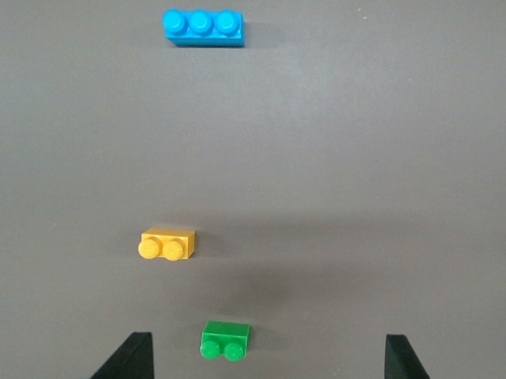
Question: How far do the fingertips need to slide left or right to match up with the block near (x=187, y=27), in meters? Leave out the unit. Use signs: + is left.
Answer: +0.12

Question: By how much, and which way, is the green two-stud brick off to the side of the gripper, in meters? Leave out the unit. Positive means left.
Answer: +0.09

Question: Is moving up or moving down in the wrist cam view what aims the gripper at the block near (x=187, y=27)?
Answer: up

